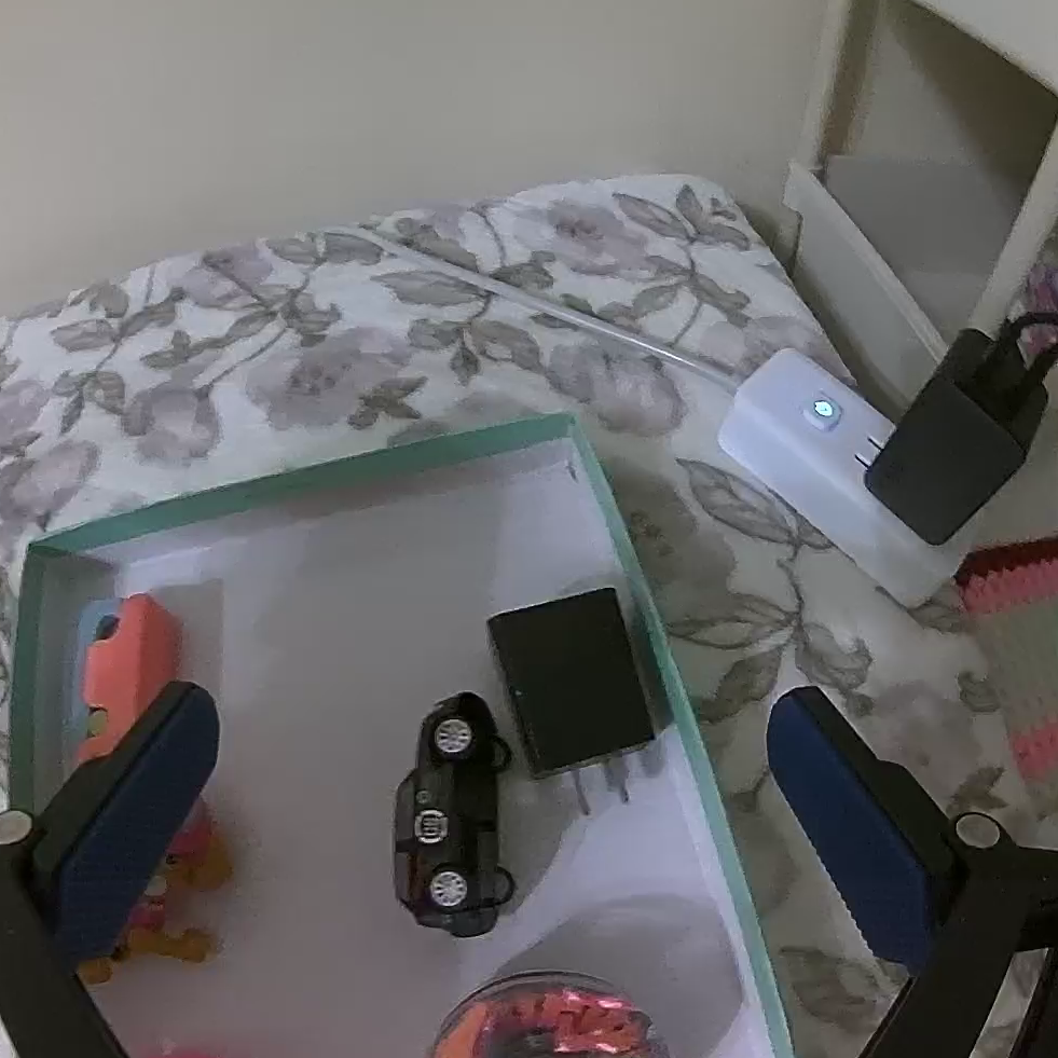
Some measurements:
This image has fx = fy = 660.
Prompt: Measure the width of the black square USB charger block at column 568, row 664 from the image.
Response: ~4.0 cm

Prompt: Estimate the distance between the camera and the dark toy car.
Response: ~15.8 cm

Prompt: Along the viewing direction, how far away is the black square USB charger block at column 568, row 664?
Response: ~19.6 cm

